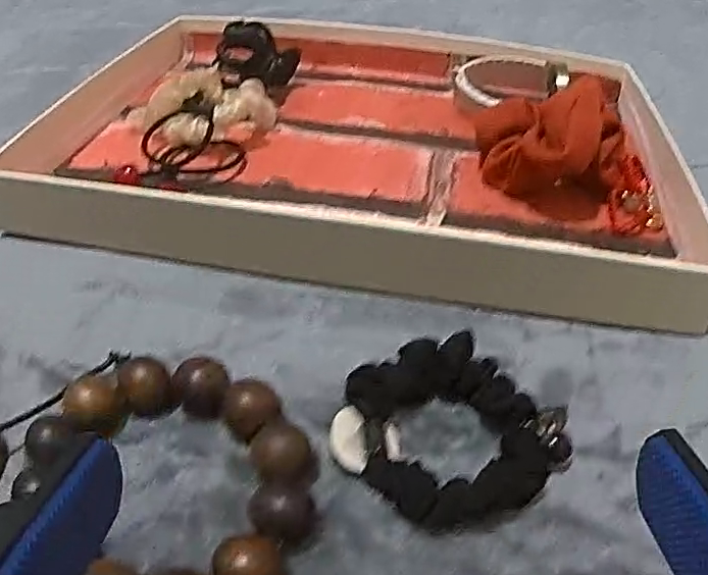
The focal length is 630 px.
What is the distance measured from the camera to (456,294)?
0.800 ft

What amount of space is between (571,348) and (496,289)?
1.47 inches

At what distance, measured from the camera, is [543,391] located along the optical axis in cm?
21.6

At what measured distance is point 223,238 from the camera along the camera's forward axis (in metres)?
0.248

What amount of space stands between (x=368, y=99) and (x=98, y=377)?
26.8 centimetres

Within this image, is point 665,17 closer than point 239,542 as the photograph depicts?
No

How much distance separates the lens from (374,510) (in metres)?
0.179

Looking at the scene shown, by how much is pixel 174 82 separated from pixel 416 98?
0.156m

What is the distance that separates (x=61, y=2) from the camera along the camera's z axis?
2.010 feet

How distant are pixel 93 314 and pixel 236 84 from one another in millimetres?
199

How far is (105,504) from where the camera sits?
101 millimetres

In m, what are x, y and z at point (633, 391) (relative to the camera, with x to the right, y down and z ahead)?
(0.102, 0.039, 0.214)

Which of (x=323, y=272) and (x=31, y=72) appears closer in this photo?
(x=323, y=272)

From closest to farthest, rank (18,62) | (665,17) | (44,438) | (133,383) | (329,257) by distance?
(44,438)
(133,383)
(329,257)
(18,62)
(665,17)

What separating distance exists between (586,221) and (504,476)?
0.164 meters

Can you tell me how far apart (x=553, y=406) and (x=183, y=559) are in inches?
5.22

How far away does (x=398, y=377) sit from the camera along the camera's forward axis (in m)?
0.199

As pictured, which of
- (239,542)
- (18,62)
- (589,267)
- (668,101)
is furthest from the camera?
(18,62)

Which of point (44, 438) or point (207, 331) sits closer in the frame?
point (44, 438)

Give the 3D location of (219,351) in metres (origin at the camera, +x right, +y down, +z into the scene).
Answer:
(-0.049, 0.023, 0.227)

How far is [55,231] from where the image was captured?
0.879ft

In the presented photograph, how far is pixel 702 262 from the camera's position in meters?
0.243

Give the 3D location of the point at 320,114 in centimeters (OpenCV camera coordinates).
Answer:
(-2.1, -10.6, 37.6)
